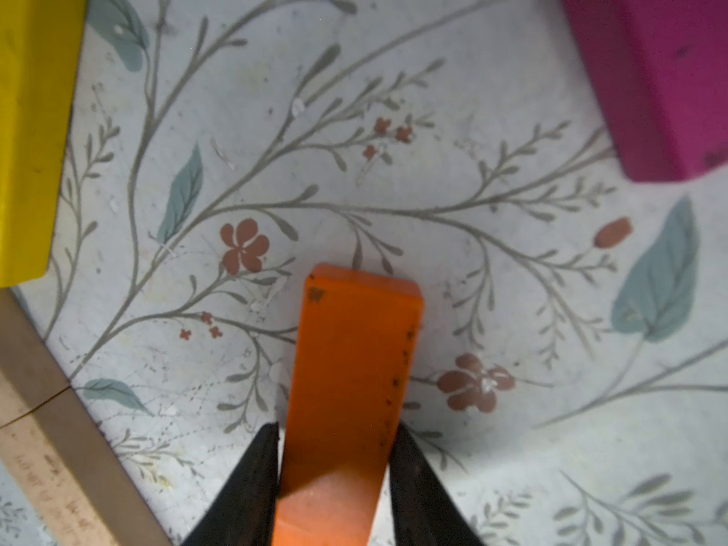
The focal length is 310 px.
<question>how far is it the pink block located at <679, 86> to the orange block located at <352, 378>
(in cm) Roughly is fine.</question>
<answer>I'd say 8 cm.</answer>
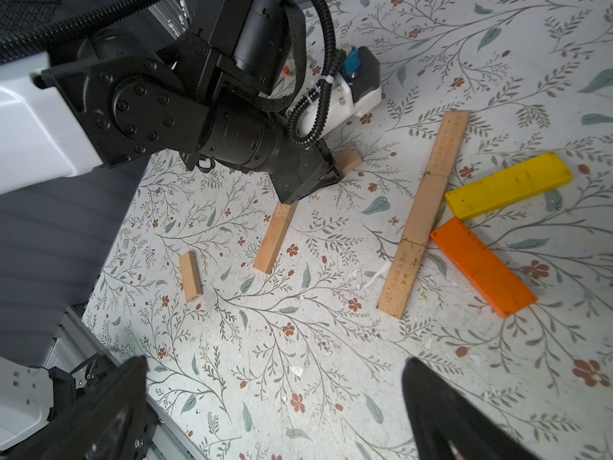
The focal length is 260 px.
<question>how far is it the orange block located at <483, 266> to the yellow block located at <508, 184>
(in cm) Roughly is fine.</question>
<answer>I'd say 8 cm.</answer>
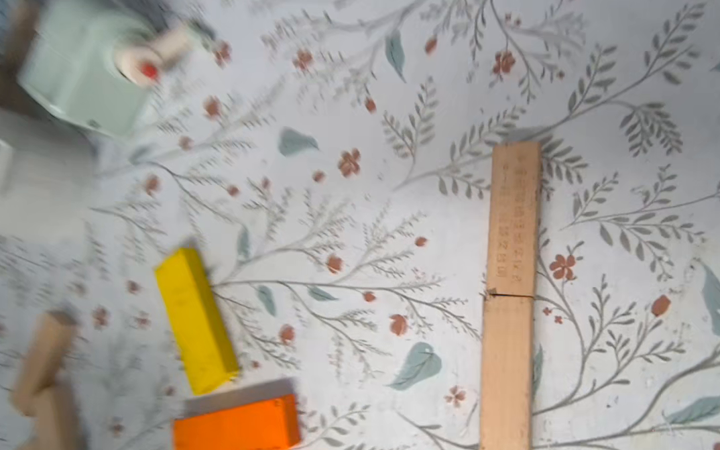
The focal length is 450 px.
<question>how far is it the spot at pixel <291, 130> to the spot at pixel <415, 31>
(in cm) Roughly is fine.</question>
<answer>I'd say 10 cm.</answer>
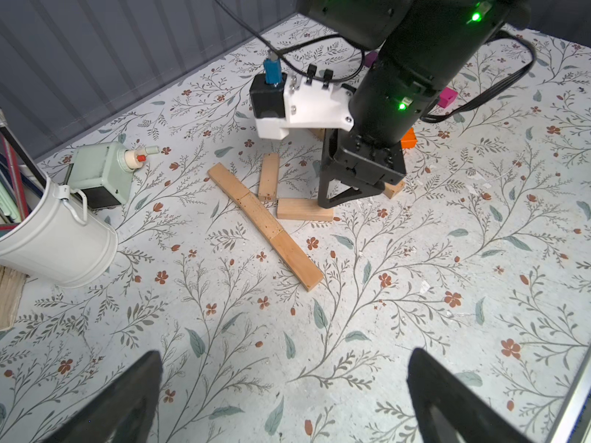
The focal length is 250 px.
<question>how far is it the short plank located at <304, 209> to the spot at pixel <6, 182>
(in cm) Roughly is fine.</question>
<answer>I'd say 33 cm.</answer>
